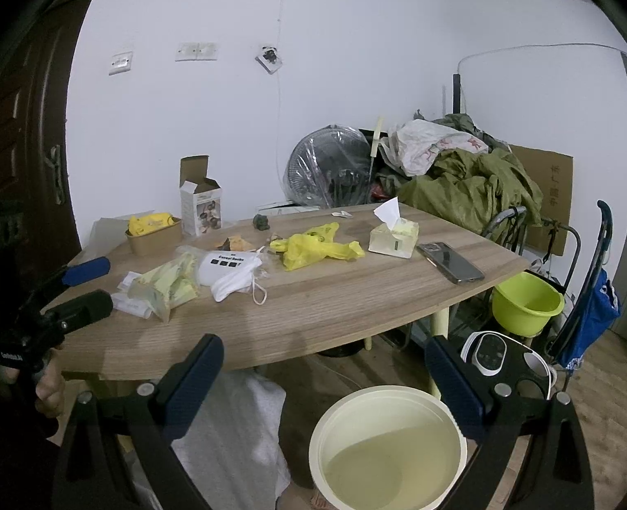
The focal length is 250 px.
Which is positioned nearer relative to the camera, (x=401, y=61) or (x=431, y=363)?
(x=431, y=363)

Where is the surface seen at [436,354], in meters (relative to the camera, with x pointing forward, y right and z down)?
(0.092, 0.053, 0.042)

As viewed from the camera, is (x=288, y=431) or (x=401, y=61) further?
(x=401, y=61)

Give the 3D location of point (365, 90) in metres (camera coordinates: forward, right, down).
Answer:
(1.098, 0.262, -0.868)

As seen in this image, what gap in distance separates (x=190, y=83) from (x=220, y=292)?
834 millimetres

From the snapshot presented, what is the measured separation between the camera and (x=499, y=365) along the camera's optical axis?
583mm

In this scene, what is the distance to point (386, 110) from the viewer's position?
1224mm

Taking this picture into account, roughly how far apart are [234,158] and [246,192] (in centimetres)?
15.7

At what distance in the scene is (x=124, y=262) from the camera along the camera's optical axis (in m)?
0.502

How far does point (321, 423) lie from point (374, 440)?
0.172 meters

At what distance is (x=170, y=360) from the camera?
0.252 meters

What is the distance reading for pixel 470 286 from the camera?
37.3 centimetres

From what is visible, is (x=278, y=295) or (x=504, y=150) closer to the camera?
(x=278, y=295)

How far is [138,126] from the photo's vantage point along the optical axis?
64.6 cm

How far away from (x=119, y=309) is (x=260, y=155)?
2.680ft

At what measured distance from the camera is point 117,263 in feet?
1.621

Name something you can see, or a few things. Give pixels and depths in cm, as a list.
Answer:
- yellow pack [150,223]: 55.8 cm
- yellow plastic bag [311,248]: 46.0 cm
- wooden table [340,293]: 38.7 cm
- white sock packet [229,264]: 42.7 cm
- pale green wrapper [168,285]: 30.7 cm
- tissue box [395,235]: 47.9 cm

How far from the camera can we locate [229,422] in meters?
0.300
